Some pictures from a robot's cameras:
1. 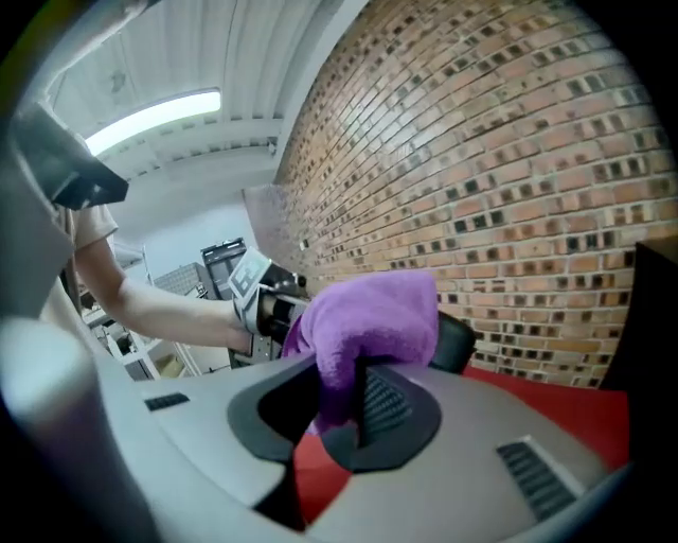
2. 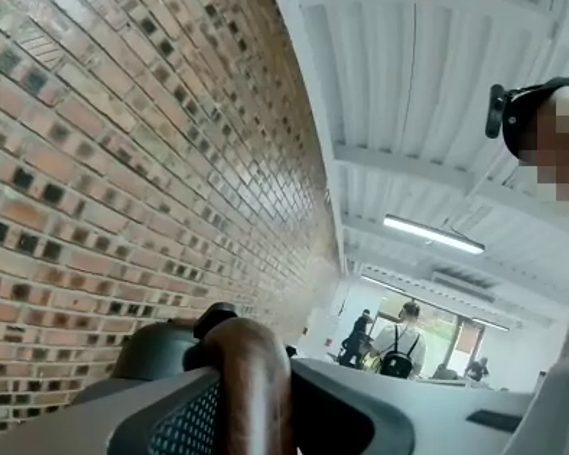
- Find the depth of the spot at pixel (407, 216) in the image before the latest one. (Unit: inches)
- 27.0 in
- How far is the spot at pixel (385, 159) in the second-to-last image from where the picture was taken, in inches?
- 26.0 in
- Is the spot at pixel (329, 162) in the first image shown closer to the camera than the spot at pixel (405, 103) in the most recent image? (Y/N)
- Y
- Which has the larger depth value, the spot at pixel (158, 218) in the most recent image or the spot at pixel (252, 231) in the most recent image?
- The spot at pixel (252, 231) in the most recent image
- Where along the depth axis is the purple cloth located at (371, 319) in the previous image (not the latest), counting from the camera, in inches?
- 3.4 in
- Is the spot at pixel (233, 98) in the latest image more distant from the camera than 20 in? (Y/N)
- Y
